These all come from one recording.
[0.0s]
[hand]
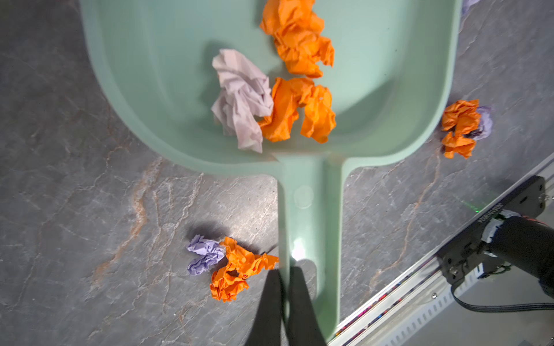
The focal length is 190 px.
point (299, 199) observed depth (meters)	0.089
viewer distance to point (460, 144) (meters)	0.219
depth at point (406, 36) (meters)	0.107
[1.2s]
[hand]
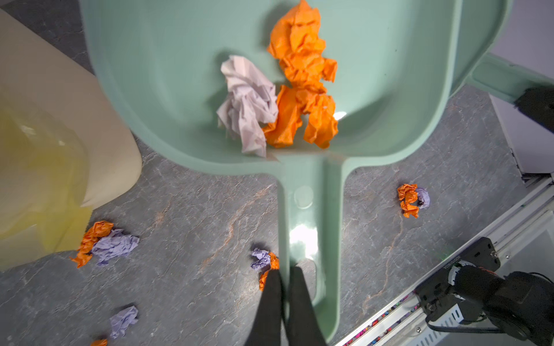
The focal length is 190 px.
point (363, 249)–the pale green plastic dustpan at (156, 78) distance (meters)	0.398
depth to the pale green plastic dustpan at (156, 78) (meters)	0.086
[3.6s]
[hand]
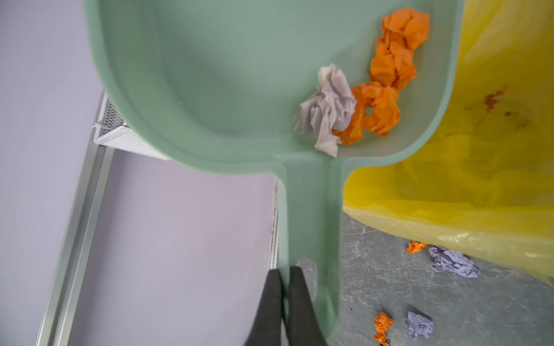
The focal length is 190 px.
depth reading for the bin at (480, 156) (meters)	0.273
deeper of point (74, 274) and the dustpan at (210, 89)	point (74, 274)
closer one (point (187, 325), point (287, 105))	point (287, 105)
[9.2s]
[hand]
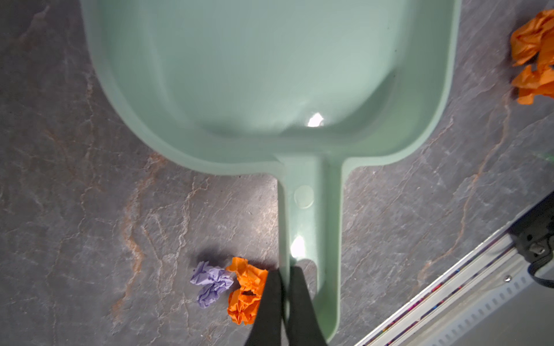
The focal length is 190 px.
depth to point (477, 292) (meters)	0.249
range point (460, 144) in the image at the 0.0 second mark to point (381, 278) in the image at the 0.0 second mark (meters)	0.185
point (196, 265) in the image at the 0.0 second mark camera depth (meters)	0.174
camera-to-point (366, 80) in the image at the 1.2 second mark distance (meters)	0.113
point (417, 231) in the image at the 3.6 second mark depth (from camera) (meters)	0.119
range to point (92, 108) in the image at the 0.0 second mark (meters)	0.142
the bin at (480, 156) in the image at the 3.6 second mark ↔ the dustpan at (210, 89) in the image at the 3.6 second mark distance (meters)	0.362
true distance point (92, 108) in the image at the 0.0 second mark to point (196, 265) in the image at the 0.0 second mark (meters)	0.141
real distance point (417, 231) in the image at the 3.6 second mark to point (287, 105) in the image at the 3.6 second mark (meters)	0.106
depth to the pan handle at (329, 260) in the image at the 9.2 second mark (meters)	0.092
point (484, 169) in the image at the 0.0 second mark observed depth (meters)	0.266
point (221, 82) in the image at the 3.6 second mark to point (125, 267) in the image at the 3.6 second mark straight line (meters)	0.390
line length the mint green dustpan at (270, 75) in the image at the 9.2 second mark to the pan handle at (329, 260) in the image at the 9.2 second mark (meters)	0.100
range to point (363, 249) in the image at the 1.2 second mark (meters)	0.371
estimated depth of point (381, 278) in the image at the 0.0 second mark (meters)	0.269
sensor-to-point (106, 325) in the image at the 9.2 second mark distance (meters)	0.173
